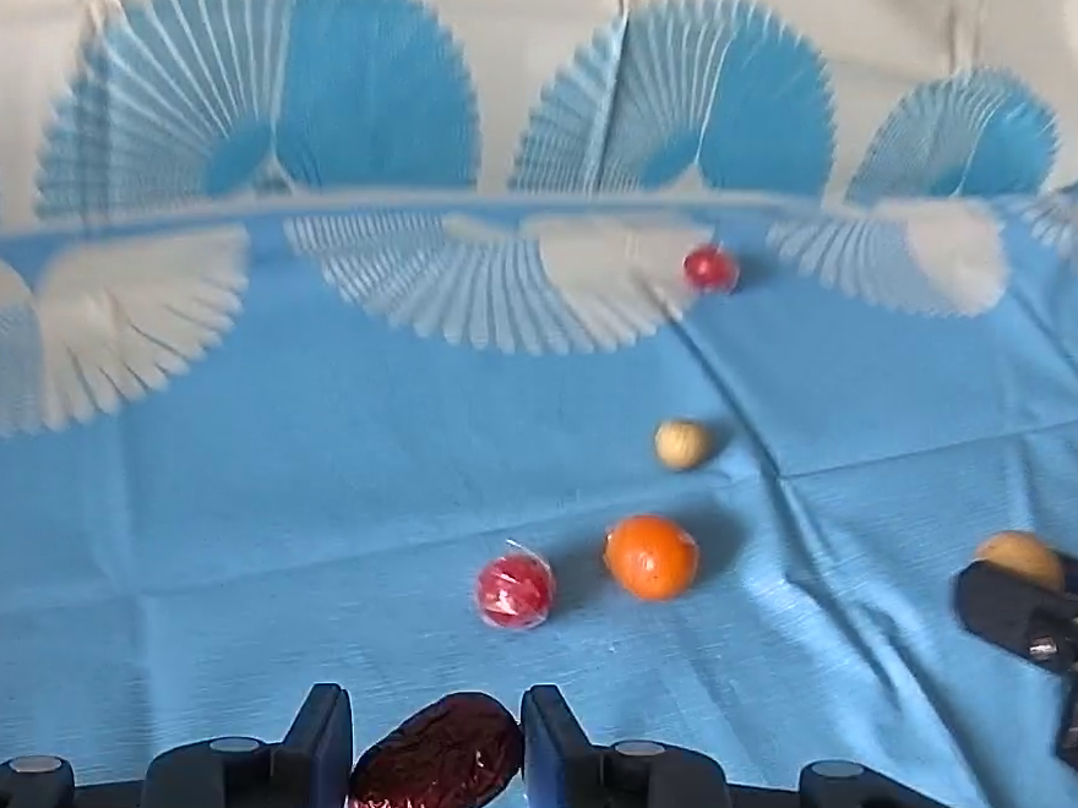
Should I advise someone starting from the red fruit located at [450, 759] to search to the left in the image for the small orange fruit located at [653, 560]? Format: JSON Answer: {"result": "no"}
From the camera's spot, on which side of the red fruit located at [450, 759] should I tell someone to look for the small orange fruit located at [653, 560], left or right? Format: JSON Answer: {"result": "right"}
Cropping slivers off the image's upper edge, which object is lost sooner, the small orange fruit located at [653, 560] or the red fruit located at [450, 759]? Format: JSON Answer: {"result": "the small orange fruit"}
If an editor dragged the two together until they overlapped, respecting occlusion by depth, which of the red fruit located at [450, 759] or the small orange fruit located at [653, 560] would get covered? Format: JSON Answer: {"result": "the small orange fruit"}
